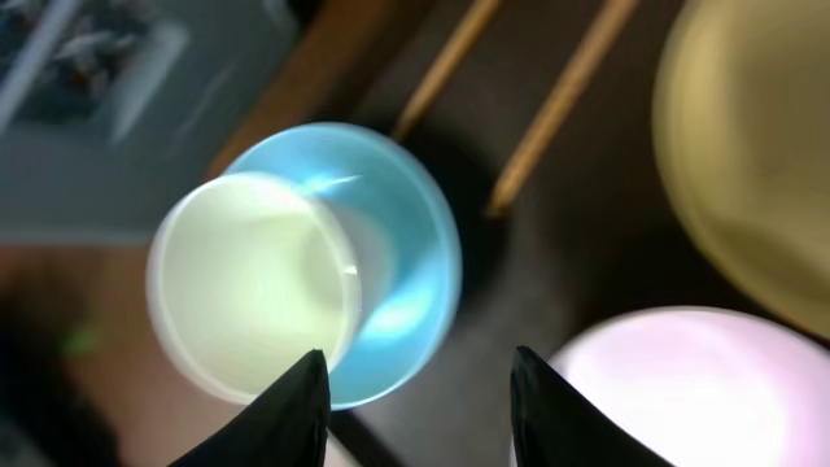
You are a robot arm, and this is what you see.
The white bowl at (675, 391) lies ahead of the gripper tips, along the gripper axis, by 61 mm.
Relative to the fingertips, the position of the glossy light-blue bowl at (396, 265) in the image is higher.
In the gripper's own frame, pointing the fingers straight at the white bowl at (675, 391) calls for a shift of 111 mm right and 63 mm down.
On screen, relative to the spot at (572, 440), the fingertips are higher.
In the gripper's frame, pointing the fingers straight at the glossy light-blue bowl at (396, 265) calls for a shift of 8 mm left and 29 mm down.
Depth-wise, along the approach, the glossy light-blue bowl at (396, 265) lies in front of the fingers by 109 mm.
